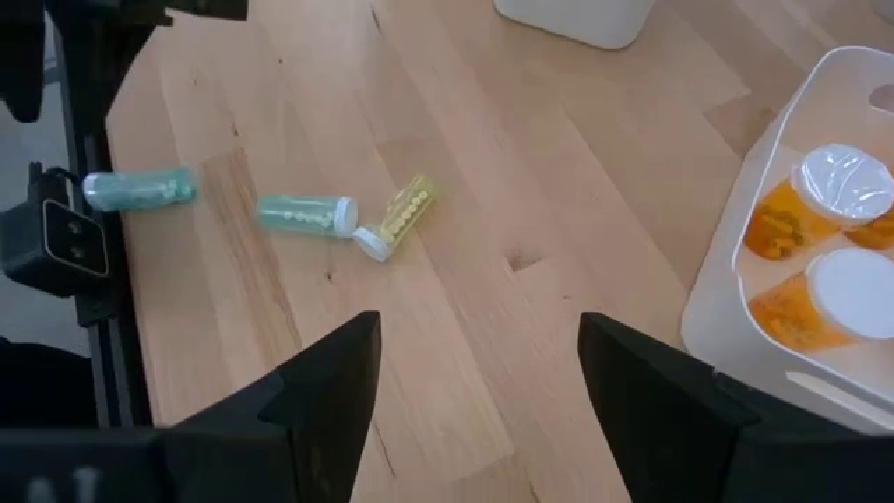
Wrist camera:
Prompt: Which way, right or left, would the yellow-green bottle near x=377, y=238 travel in the picture if someone kicked it straight away from the white cap near x=852, y=273?
Response: left

Prompt: If the pale teal bottle near x=302, y=214 were stacked directly on top of the white cap near x=852, y=273, which way would the pale teal bottle near x=302, y=214 have to shift sideways in the image: right or left?
Response: right

